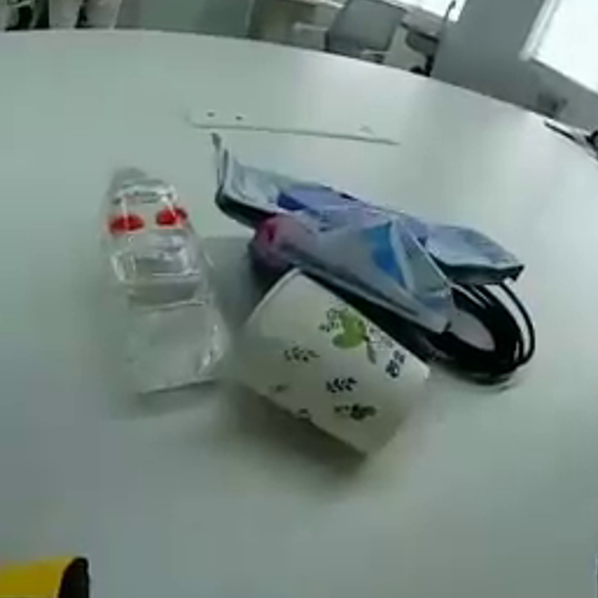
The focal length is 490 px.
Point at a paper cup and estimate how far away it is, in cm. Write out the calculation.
Pixel: (311, 351)
Edge pixels: (253, 316), (406, 414)
Span in the image = sqrt((406 - 253)^2 + (414 - 316)^2) = 182 px
Physical span ≈ 8.0 cm
Distance = focal length * physical span / span in the image = 490 * 8.0 / 182 = 21.5 cm
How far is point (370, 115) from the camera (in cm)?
72.2
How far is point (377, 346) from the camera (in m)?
0.219
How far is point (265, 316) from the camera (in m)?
0.211
